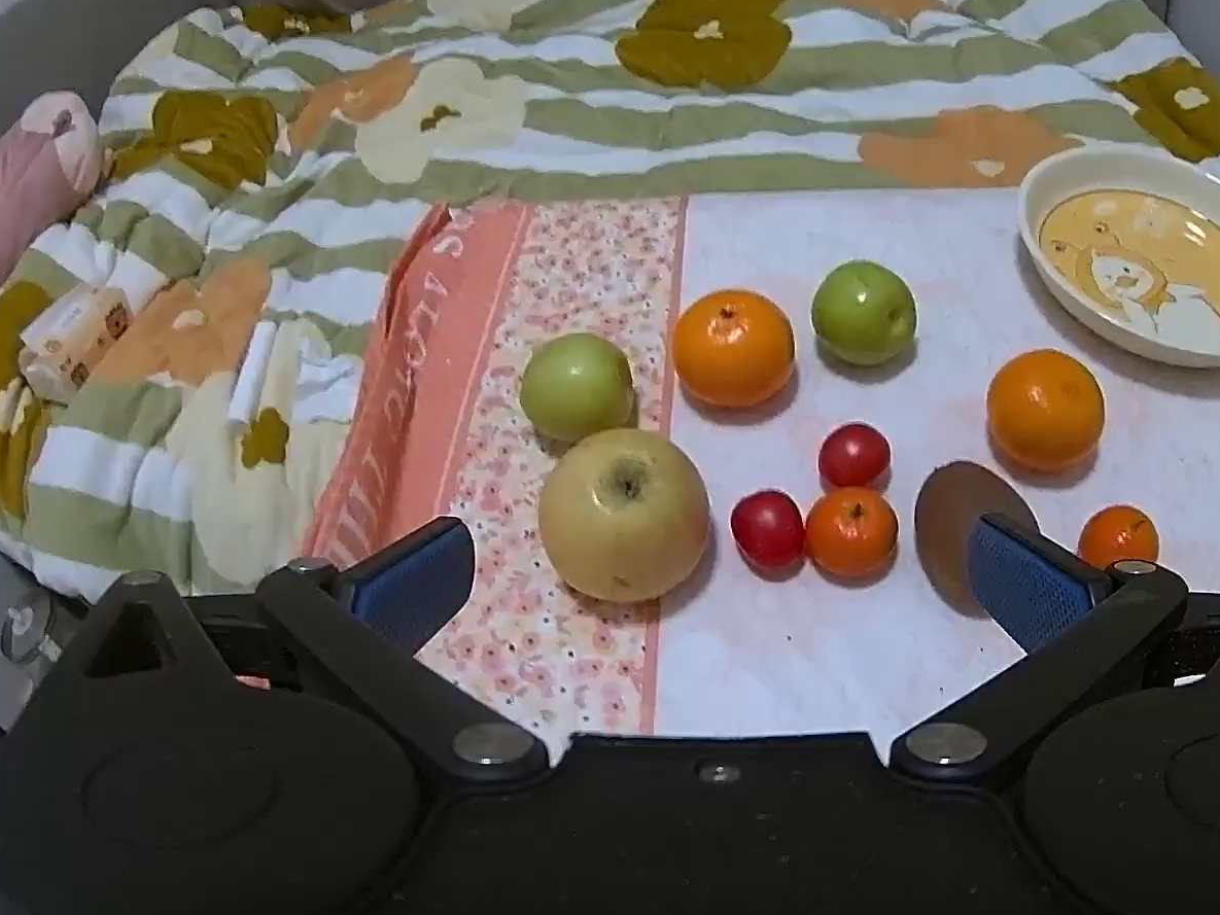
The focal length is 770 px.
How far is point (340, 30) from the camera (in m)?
1.355
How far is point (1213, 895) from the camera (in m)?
0.035
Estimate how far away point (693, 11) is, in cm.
108.3
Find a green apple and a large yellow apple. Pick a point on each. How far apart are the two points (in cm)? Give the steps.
Green apple: at (861, 305), depth: about 37.6 cm
Large yellow apple: at (626, 504), depth: about 29.3 cm
Difference across the image: about 13.4 cm
Depth difference = 37.6 - 29.3 = 8.3 cm
Distance = sqrt(difference across the image^2 + depth difference^2) = sqrt(13.4^2 + 8.3^2) = 15.8 cm
